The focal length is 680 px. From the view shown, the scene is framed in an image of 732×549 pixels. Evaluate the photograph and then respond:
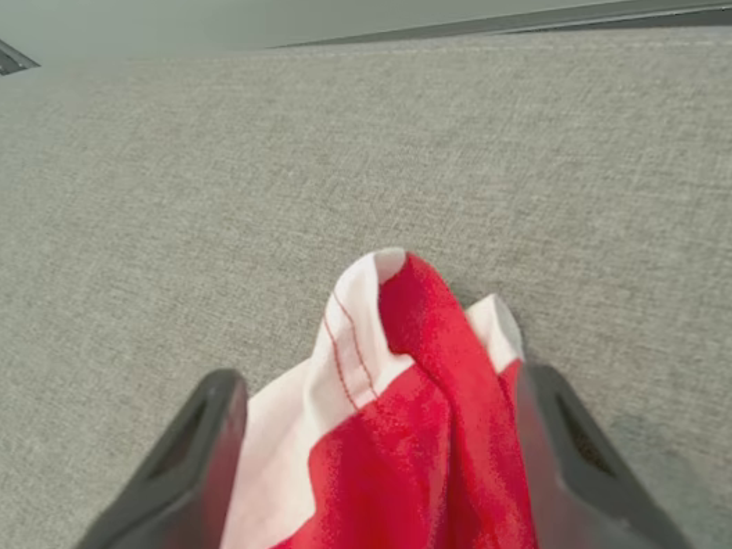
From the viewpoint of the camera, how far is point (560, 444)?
0.280ft

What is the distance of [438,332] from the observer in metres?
0.16

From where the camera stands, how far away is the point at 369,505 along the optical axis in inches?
5.82

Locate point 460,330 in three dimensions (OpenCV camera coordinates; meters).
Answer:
(0.022, 0.013, 0.154)

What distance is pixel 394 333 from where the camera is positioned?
0.16 metres

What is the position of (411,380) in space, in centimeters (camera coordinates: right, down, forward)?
(1.1, 2.4, 15.6)

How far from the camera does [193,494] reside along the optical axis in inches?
3.14

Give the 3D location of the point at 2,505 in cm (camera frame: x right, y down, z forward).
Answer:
(-12.3, 7.8, 22.1)

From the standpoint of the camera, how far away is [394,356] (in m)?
0.16

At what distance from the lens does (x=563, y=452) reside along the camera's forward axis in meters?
0.08

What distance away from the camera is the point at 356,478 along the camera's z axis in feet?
0.49

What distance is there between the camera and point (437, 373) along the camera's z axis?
155 mm
